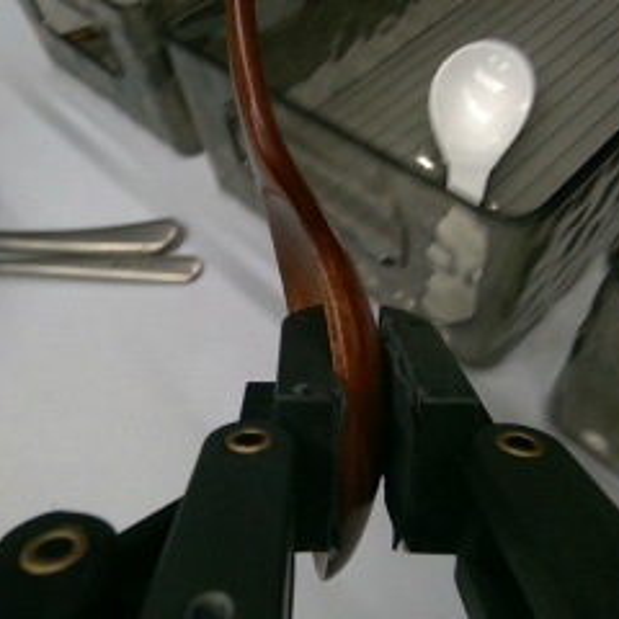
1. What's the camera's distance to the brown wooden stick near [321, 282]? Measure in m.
Estimated at 0.092 meters.
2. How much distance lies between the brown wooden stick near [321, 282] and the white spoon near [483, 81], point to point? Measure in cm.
Around 19.3 centimeters.
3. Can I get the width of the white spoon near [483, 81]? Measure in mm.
Just about 42 millimeters.
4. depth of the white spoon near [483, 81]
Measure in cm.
Roughly 24.1 centimeters from the viewpoint.
